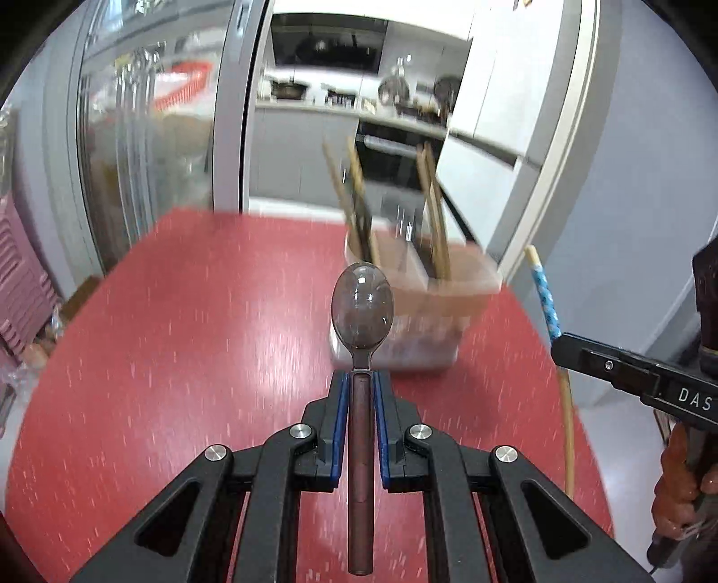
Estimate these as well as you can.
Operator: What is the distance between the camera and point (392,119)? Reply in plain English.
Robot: It's roughly 59.1 in from the lens.
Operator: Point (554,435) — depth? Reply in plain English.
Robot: The depth is 9.8 in.
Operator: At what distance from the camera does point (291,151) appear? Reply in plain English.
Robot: Point (291,151) sits about 66.2 in away.
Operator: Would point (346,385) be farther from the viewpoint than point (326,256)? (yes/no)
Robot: No.
